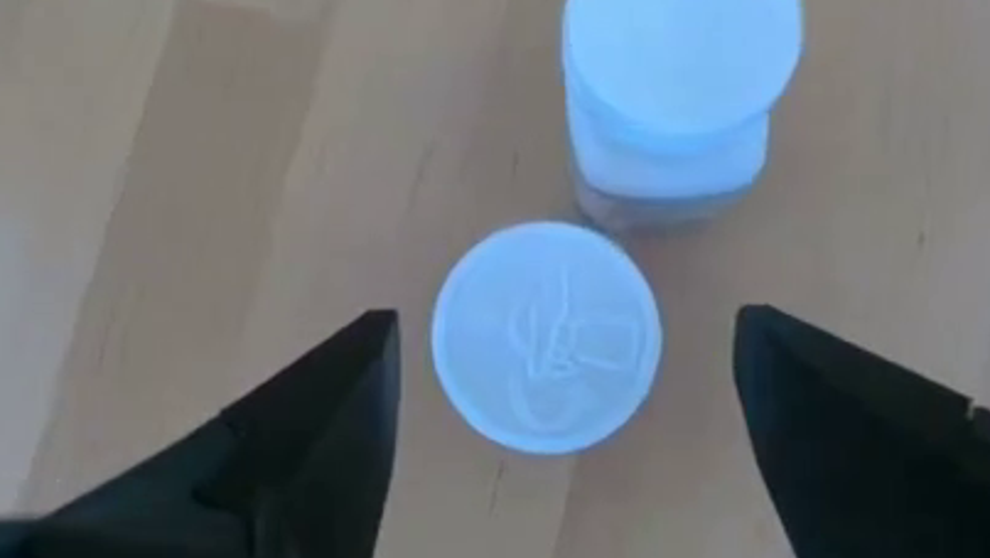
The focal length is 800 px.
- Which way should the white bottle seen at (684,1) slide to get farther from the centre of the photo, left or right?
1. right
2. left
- 1. right
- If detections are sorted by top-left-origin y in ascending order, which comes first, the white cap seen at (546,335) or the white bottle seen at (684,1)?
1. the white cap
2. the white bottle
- 2. the white bottle
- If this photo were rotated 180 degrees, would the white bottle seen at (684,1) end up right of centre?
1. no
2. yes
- 1. no
